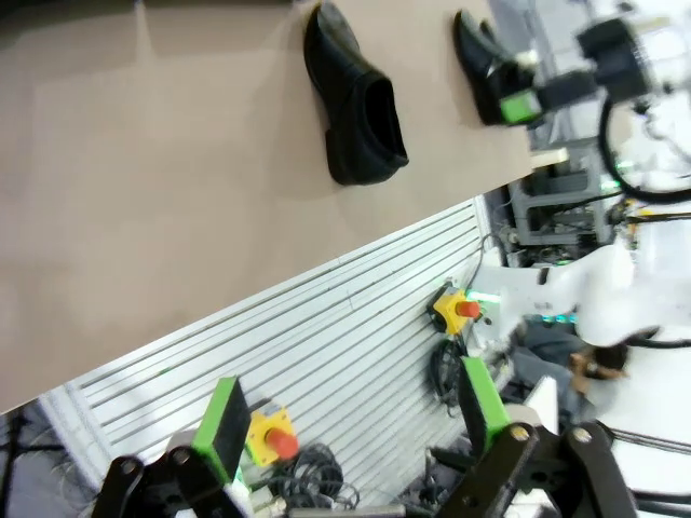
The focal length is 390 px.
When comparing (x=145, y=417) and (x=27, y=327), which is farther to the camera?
(x=145, y=417)

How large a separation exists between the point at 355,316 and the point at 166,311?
410 mm

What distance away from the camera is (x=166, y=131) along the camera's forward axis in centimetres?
36.8

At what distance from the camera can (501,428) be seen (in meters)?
0.106

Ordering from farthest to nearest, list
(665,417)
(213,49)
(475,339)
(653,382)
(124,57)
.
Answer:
(653,382), (665,417), (475,339), (213,49), (124,57)

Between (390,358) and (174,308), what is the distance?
0.513m

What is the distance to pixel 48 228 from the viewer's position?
0.957 feet

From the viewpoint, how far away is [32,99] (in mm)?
268

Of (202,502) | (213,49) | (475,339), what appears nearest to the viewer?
(202,502)

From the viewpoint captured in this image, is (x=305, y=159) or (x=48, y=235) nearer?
(x=48, y=235)

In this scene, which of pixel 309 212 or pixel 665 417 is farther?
pixel 665 417

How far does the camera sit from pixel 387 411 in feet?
2.571

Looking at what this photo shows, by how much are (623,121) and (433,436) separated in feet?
8.236

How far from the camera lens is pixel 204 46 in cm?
38.8

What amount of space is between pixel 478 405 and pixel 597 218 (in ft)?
8.027

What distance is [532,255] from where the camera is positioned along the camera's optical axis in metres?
2.792

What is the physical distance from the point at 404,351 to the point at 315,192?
452mm

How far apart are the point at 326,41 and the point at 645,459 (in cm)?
322.6

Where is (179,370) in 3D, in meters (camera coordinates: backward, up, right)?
(-0.516, -0.152, -0.241)

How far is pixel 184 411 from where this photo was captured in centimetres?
51.4

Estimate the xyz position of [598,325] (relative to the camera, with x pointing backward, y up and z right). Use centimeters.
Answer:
(-68.4, -12.4, 51.2)

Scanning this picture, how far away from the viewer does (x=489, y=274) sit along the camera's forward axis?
92.8 cm

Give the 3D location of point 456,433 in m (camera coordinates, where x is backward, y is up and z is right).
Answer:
(-0.932, -0.438, 0.282)
